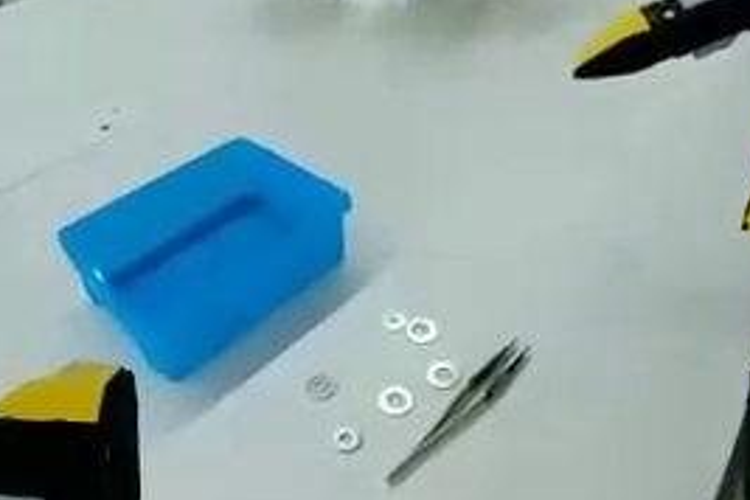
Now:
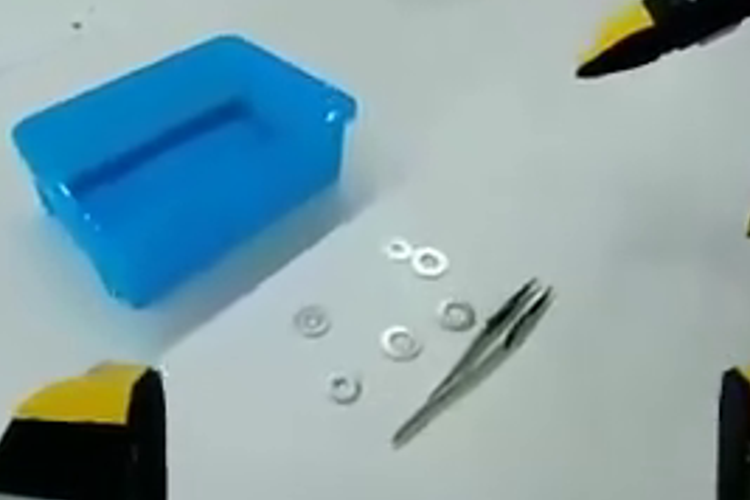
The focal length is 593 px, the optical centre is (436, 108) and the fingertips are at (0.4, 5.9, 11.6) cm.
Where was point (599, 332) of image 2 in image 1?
[574, 382]
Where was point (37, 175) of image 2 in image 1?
[82, 272]
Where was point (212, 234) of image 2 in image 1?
[234, 318]
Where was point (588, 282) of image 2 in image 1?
[566, 339]
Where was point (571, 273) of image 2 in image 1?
[551, 332]
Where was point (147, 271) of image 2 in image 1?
[181, 350]
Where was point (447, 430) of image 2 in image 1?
[435, 472]
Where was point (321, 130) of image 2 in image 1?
[325, 220]
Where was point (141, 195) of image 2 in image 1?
[174, 285]
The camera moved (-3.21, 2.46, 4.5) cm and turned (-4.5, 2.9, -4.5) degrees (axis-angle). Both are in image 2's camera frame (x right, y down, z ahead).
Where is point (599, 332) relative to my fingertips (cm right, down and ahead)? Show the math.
In image 1: (574, 382)
Lens distortion: large, but it mostly cancels out here
With the camera's turn undone = (574, 382) rotated by (4.5, -2.9, 4.5) degrees = (520, 333)
Disparity in x = 520 - 599 = -79 px
Pixels from centre = 520 - 436 = 84 px
Depth = (focal length * move right - pixels from centre * move ahead) / disparity = (593 * (-3.21) - 84 * 4.5) / (-79) = (-1903.53 - 378) / (-79) = -2281.53 / (-79) = 28.9 cm
Right of the camera ≈ 8.6 cm
Down from the camera ≈ 11.9 cm
From the fingertips = (right, down, depth) - fingertips = (8.6, 11.9, 28.9) - (0.4, 5.9, 11.6) = (8.2, 6.0, 17.3) cm
If I closed now, would that point be between the fingertips? no
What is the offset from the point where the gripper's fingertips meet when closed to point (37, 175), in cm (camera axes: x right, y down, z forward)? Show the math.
In image 1: (82, 272)
Lens distortion: too large to triangulate
Depth ≈ 23.7 cm
Right of the camera ≈ -19.1 cm
Down from the camera ≈ 3.2 cm
From the fingertips = (right, down, depth) - fingertips = (-19.1, 3.2, 23.7) - (0.4, 5.9, 11.6) = (-19.5, -2.7, 12.1) cm
If I closed now, would that point be between the fingertips? no
